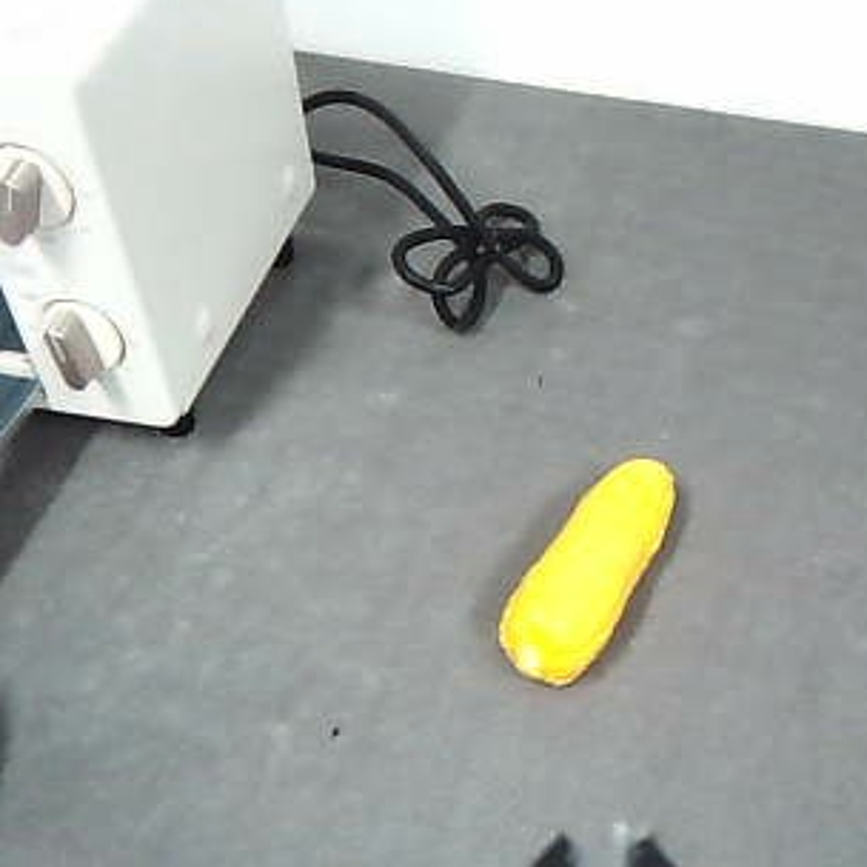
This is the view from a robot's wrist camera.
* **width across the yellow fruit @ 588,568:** 1.7 inches
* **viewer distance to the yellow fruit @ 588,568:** 21.6 inches
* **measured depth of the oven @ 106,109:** 19.3 inches
